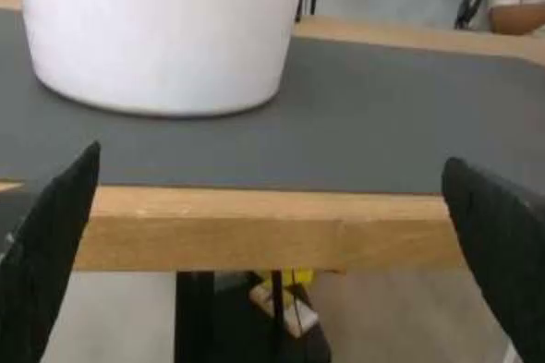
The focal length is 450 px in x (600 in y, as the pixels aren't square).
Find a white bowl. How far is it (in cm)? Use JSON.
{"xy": [158, 8], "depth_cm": 26.9}
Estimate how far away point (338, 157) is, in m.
0.29
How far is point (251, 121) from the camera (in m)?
0.33
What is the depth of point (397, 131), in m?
0.34
